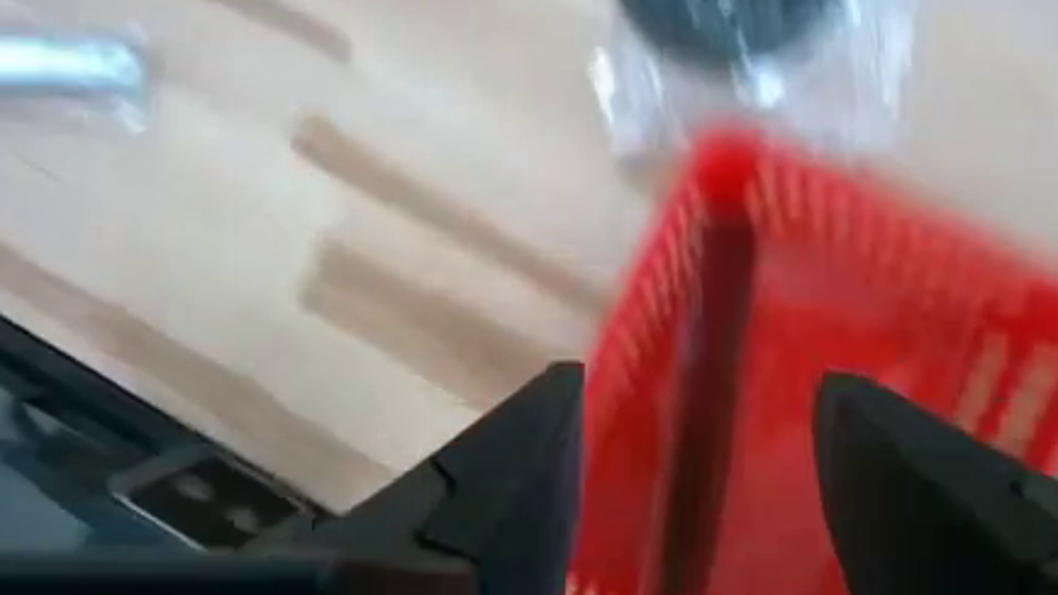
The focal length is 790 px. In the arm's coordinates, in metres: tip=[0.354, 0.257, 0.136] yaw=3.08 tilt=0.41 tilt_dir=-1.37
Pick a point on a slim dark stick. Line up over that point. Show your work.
Slim dark stick: at (713, 393)
Spot straight below the gripper: (709, 332)
Error right in the image: about 0.000 m
Error up in the image: about -0.019 m
Image right, in the arm's axes = (cos(yaw), sin(yaw)) = (cos(3.08), sin(3.08)) = (-0.998, 0.062)
Image up, in the arm's axes = (-sin(yaw), cos(yaw)) = (-0.062, -0.998)
Move = error right * image right + error up * image up = 0.000 * (-0.998, 0.062) + (-0.019) * (-0.062, -0.998) = (0.001, 0.019) m
Goal = tip + move = (0.354, 0.257) + (0.001, 0.019) = (0.355, 0.276) m
Distance to move = sqrt(0.001^2 + 0.019^2) = 0.019 m
Lined up before the move (within 0.02 m)? 0.019 < 0.02, so yes
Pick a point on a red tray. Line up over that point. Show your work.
Red tray: at (920, 354)
Spot straight below the gripper: (709, 332)
Error right in the image: about 0.064 m
Error up in the image: about -0.006 m
Image right, in the arm's axes = (cos(yaw), sin(yaw)) = (cos(3.08), sin(3.08)) = (-0.998, 0.062)
Image up, in the arm's axes = (-sin(yaw), cos(yaw)) = (-0.062, -0.998)
Move = error right * image right + error up * image up = 0.064 * (-0.998, 0.062) + (-0.006) * (-0.062, -0.998) = (-0.064, 0.010) m
Goal = tip + move = (0.354, 0.257) + (-0.064, 0.010) = (0.290, 0.267) m
Distance to move = sqrt((-0.064)^2 + 0.010^2) = 0.065 m
Lined up before the move (within 0.02 m)? 0.065 >= 0.02, so no
